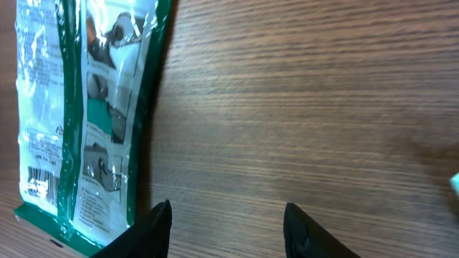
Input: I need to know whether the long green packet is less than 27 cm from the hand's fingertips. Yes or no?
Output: yes
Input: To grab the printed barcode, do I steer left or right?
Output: left
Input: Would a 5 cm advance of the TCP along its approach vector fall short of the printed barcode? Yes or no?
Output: yes
